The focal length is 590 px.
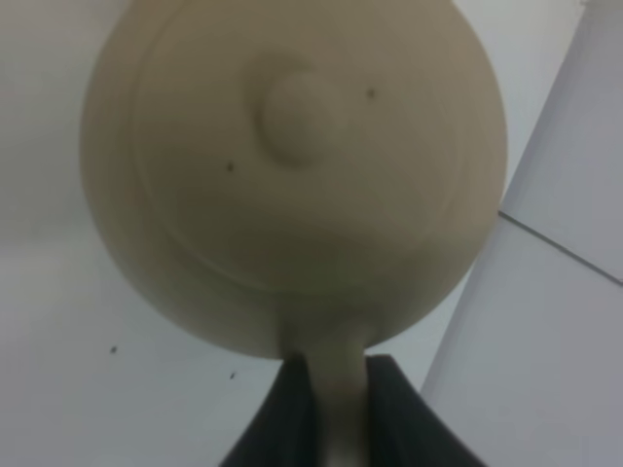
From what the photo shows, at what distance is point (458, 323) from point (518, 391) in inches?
3.07

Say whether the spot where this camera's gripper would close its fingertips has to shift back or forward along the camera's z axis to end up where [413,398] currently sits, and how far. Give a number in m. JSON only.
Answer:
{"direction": "back", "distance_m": 0.023}

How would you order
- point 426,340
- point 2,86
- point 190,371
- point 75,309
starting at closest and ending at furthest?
point 2,86
point 75,309
point 190,371
point 426,340

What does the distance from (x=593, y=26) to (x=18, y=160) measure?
1.474ft

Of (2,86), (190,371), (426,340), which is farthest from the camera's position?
(426,340)

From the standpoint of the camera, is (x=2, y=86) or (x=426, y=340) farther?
(x=426, y=340)

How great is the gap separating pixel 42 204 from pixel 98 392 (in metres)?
0.090

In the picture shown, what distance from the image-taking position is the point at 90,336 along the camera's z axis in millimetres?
208

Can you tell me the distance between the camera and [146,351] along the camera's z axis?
0.236 metres

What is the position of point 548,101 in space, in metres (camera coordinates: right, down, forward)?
(0.194, -0.110, 0.495)

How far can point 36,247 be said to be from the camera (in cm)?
17.5

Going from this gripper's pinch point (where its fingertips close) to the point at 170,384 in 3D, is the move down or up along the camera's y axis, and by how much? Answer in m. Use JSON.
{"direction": "down", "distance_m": 0.036}

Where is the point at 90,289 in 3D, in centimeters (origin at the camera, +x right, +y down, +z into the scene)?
(-7.4, 1.8, 19.7)

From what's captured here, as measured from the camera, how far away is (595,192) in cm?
49.8

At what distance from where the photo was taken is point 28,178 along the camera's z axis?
16.3 cm

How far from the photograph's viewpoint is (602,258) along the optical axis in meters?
0.501

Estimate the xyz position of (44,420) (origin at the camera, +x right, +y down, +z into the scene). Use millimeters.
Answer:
(-96, 67, 214)

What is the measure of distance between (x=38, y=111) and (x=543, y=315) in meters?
0.470

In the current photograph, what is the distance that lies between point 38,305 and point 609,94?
1.475 ft

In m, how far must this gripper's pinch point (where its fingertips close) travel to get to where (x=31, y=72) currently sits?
0.105

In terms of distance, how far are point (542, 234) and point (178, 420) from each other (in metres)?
0.369

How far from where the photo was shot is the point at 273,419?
0.303ft

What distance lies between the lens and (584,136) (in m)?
0.491

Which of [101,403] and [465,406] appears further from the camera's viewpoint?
[465,406]

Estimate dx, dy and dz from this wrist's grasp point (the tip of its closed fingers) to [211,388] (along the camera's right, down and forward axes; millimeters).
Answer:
(-52, 44, 166)

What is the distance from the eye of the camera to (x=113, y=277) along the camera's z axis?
0.202 m

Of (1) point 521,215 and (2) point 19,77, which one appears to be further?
(1) point 521,215
